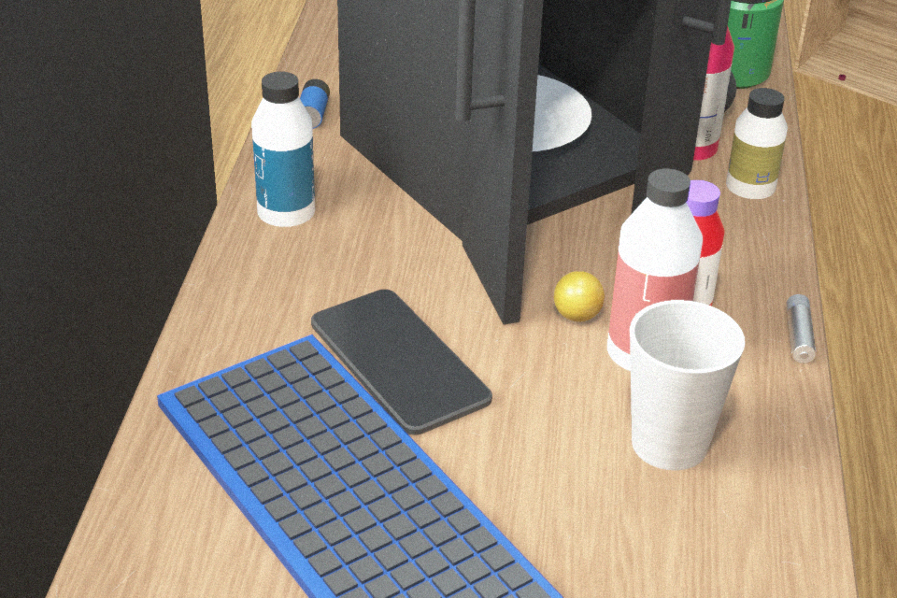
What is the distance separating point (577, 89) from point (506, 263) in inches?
14.15

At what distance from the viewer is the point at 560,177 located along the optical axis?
1311 millimetres

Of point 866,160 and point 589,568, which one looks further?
point 866,160

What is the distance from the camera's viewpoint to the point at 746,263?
4.077ft

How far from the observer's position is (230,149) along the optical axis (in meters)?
2.553

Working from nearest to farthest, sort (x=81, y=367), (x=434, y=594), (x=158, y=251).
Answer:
(x=434, y=594) → (x=81, y=367) → (x=158, y=251)

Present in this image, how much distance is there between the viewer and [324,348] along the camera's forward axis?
1.120 m

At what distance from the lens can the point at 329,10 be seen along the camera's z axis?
62.33 inches

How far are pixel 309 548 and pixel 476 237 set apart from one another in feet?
1.114

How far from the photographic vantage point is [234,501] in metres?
1.004

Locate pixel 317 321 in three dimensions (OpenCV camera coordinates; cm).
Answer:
(-10.2, 1.8, 115.2)

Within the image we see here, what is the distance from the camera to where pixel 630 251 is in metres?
1.071

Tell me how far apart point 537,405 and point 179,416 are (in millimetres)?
260

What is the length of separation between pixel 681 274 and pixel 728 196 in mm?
272

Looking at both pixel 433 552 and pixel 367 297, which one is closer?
pixel 433 552

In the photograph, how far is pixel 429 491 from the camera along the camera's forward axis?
998 mm

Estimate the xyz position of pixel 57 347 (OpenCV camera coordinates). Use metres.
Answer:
(-0.381, 0.047, 1.445)
